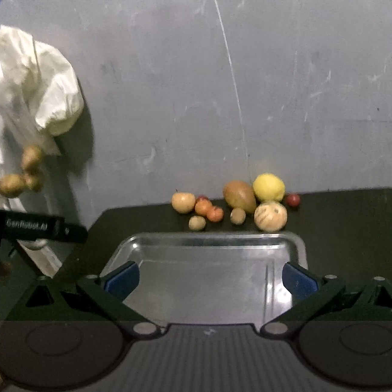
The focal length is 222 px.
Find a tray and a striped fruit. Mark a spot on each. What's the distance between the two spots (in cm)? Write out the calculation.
Tray: pixel (209, 240), depth ≈ 34.8 cm
Striped fruit: pixel (270, 216), depth ≈ 32.5 cm
Difference across the image ≈ 9.9 cm
Depth difference = 34.8 - 32.5 = 2.3 cm
Total distance = sqrt(difference across the image^2 + depth difference^2) = sqrt(9.9^2 + 2.3^2) = 10.2 cm
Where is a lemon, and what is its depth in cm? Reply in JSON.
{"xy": [269, 187], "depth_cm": 38.2}
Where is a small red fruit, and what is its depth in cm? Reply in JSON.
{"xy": [293, 199], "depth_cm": 37.4}
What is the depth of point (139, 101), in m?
0.395
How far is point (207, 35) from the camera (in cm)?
29.5
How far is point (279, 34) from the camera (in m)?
0.268
